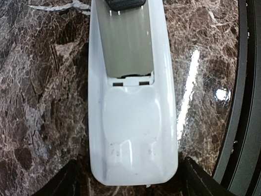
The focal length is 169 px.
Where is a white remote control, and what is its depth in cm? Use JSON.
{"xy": [134, 127], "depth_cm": 8.0}
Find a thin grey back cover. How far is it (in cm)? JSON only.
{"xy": [123, 43], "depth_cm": 7.5}
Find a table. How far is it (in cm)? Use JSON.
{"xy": [209, 68], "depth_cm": 10.9}
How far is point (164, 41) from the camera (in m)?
0.095
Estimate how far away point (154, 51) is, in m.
0.092
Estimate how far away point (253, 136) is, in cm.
9.6
